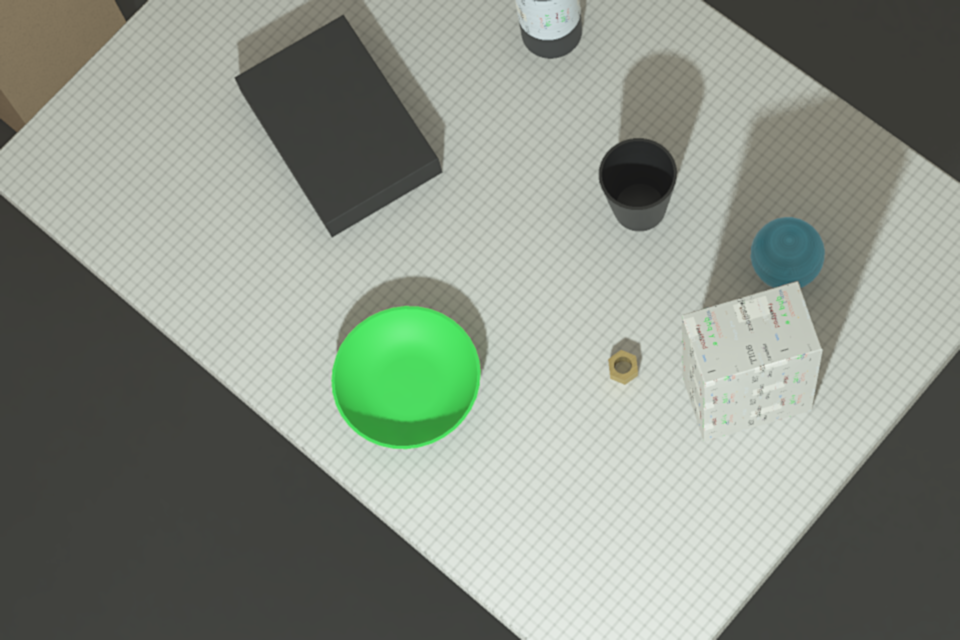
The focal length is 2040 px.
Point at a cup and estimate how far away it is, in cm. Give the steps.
Position in the image: (638, 182)
Edges: (621, 141), (660, 220)
Apparent span = √((660 - 621)² + (220 - 141)²) = 88 px
Real span ≈ 8.1 cm
Distance = focal length × real span / apparent span = 2040 × 8.1 / 88 = 187.8 cm
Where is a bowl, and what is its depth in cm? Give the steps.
Position in the image: (405, 377)
Edges: (331, 377), (479, 377)
Apparent span = 479 - 331 = 148 px
Real span ≈ 13.5 cm
Distance = focal length × real span / apparent span = 2040 × 13.5 / 148 = 186.1 cm
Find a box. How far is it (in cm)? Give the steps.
Position in the image: (338, 125)
Edges: (289, 45), (388, 203)
Apparent span = √((388 - 289)² + (203 - 45)²) = 186 px
Real span ≈ 18.9 cm
Distance = focal length × real span / apparent span = 2040 × 18.9 / 186 = 207.3 cm
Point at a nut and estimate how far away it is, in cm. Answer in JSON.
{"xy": [620, 358], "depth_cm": 185.7}
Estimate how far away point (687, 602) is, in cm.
178.5
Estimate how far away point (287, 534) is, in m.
2.727
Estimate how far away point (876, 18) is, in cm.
289.8
